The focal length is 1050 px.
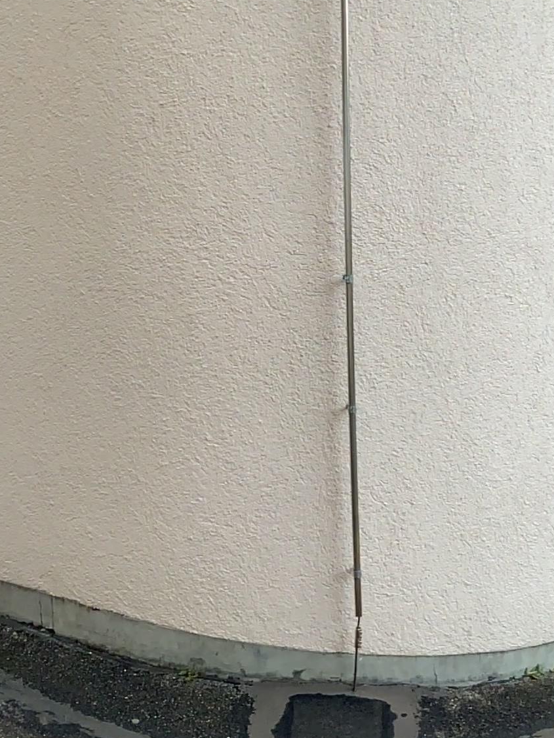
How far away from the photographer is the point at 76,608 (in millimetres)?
3638

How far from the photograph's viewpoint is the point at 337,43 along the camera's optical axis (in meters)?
3.08

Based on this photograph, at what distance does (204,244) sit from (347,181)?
0.48m

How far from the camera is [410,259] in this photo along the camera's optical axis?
3.24 meters

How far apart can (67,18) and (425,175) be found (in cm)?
125

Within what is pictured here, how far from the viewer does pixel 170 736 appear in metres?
3.15

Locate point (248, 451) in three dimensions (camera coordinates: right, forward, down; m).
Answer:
(-0.09, 3.32, 0.26)

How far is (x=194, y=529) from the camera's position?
341 cm

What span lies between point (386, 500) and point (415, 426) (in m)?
0.25

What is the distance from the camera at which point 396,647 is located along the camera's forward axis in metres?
3.46

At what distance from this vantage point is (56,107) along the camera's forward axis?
3.33 m

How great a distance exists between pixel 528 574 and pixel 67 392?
1.67 m

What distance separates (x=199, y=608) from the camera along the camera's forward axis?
3459mm

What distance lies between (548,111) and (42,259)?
176cm

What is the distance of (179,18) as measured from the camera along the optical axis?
10.2 feet

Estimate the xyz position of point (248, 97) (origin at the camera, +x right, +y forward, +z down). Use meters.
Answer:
(-0.09, 3.13, -0.83)

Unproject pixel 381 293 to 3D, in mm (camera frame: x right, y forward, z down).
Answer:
(322, 3221, -231)
